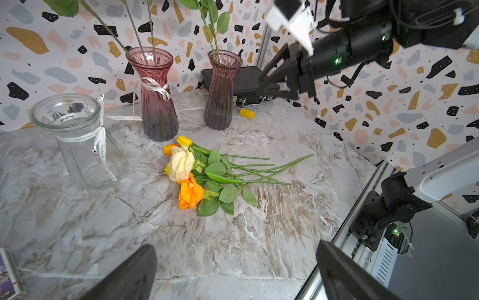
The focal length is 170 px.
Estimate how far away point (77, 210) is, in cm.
35.3
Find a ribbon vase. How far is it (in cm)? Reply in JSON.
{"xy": [160, 118], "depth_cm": 44.2}
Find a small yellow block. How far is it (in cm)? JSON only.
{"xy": [245, 113], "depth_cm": 66.2}
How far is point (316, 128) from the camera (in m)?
0.728
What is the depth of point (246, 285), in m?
0.334
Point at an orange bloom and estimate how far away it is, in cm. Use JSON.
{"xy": [192, 191], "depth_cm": 39.2}
